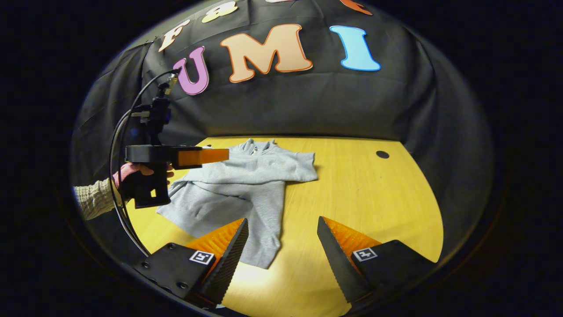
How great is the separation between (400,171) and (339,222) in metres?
0.327

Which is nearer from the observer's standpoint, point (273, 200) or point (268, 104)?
point (273, 200)

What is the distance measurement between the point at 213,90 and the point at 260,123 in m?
0.332

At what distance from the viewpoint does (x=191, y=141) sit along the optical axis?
0.820 metres

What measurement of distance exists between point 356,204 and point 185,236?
45.5 cm

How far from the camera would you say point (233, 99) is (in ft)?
1.996

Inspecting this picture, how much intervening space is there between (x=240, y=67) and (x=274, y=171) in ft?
1.794

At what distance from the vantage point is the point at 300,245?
243 mm

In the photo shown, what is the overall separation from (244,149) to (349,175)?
0.440 metres

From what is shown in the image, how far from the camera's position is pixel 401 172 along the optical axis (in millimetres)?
365

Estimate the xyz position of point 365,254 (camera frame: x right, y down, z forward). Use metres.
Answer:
(0.055, 0.068, 0.061)

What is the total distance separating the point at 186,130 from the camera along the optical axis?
76.3 centimetres

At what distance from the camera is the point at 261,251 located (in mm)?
229

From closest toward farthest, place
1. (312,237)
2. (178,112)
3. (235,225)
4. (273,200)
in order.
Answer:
1. (235,225)
2. (312,237)
3. (273,200)
4. (178,112)

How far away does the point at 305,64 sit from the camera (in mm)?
437

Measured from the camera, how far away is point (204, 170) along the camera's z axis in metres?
0.457

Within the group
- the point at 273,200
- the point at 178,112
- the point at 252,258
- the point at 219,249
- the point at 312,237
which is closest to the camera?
the point at 219,249

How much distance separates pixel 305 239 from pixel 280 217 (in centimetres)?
8.2

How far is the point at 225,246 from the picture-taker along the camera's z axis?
0.285ft

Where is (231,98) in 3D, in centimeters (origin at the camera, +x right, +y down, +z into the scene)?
(-24.7, -35.9, 60.6)

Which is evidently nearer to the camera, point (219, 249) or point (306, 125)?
point (219, 249)

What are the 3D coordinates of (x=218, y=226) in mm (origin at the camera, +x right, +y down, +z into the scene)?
(-154, 179, 291)

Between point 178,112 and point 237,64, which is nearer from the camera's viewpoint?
point 237,64
